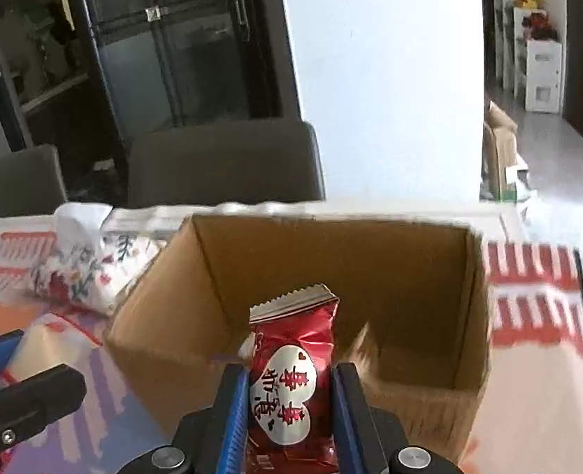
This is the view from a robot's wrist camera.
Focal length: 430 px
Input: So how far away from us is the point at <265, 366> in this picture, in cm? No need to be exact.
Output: 11 cm or so.
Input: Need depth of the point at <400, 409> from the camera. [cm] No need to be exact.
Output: 20 cm.
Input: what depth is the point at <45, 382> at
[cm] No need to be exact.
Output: The depth is 12 cm.
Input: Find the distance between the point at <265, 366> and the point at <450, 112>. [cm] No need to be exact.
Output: I'd say 135 cm.
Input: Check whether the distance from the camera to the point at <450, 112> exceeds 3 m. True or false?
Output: false
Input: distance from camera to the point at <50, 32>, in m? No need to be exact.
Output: The depth is 2.62 m.
